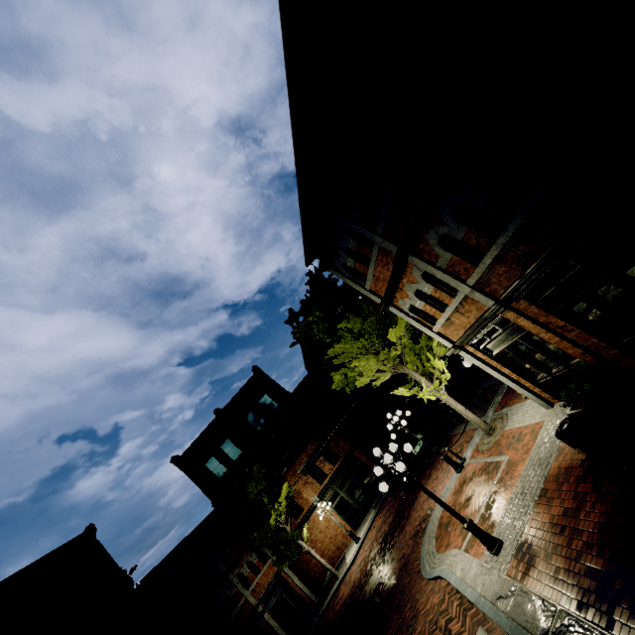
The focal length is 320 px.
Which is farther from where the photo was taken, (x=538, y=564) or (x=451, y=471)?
(x=451, y=471)

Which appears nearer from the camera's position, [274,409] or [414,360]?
[414,360]

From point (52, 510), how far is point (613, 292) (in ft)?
358

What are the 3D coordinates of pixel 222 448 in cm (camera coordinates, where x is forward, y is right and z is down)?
(2800, -836, 1159)

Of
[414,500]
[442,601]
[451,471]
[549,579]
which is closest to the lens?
[549,579]

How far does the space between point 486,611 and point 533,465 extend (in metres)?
3.76

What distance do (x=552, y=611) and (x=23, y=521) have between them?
105 meters

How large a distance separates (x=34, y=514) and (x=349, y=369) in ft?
326

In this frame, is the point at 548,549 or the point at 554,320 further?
the point at 554,320

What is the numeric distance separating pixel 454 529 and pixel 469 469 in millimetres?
2659

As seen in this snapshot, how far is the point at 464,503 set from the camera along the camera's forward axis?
11180mm

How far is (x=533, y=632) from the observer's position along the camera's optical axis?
559 cm

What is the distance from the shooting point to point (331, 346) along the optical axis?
16.5 metres

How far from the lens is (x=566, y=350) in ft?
25.5

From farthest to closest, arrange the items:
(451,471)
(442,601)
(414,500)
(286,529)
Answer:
(286,529)
(414,500)
(451,471)
(442,601)

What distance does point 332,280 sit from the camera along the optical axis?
52.0 ft

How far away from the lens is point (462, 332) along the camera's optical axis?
33.4 feet

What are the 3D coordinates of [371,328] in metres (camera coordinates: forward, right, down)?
(13.72, 2.34, 0.49)

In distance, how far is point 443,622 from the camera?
832cm

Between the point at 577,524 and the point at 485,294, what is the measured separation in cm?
511

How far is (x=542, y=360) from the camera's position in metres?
9.20

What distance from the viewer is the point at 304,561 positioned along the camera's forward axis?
950 inches

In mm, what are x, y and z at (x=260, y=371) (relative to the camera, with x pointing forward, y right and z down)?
(30328, -5450, 5165)
